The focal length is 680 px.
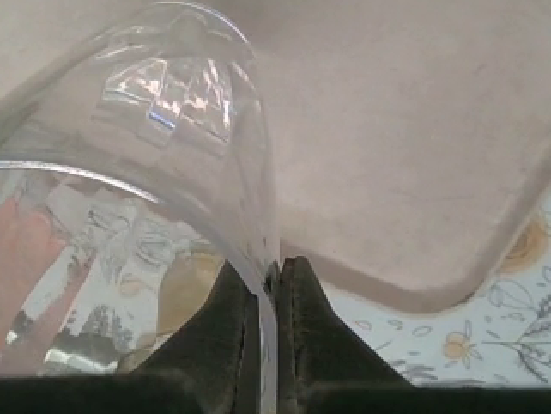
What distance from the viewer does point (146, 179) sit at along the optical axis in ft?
0.435

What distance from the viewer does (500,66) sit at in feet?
0.952

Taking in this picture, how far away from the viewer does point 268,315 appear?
0.109 metres

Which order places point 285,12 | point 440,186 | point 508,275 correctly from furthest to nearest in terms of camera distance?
1. point 508,275
2. point 440,186
3. point 285,12

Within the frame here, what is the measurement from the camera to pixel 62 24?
0.300 meters

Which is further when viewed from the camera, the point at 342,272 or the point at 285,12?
the point at 342,272

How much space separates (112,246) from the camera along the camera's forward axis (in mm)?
193

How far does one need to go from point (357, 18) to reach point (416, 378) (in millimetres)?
202

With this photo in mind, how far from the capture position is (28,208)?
0.175m

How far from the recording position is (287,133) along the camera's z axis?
314 millimetres

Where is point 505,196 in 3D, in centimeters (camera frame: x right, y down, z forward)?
(10.9, -0.5, 31.8)

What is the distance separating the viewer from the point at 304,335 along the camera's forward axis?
96 millimetres

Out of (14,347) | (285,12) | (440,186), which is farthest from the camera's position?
(440,186)

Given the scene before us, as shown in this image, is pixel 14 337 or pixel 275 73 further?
pixel 275 73

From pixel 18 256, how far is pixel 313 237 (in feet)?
0.604

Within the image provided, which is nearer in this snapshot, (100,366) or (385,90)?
(100,366)

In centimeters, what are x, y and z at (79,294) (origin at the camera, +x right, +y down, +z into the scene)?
(-5.3, 2.3, 18.3)

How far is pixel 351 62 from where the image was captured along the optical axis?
0.970 feet

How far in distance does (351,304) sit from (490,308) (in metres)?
0.072

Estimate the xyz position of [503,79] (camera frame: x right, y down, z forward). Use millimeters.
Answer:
(100, -56, 293)

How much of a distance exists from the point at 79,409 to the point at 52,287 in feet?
0.503

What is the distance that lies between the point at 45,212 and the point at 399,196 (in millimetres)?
187

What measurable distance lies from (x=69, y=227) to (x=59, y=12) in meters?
0.150
